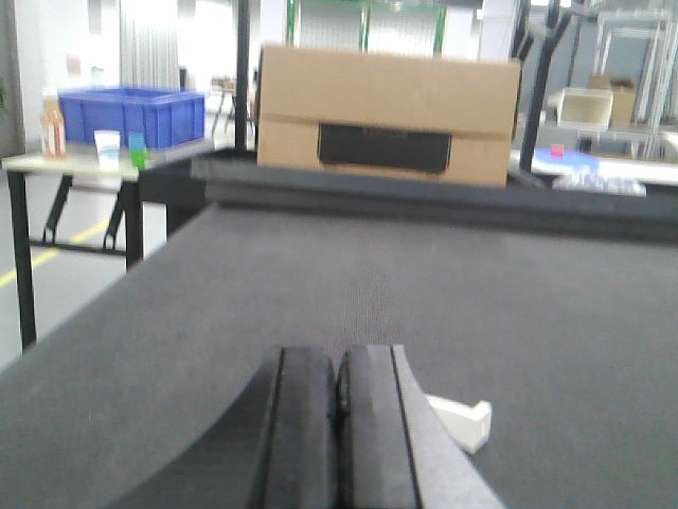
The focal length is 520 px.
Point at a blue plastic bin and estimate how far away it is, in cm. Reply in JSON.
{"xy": [132, 116], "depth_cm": 146.6}
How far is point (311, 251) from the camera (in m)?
0.76
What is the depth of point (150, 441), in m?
0.36
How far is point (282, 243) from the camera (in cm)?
79.4
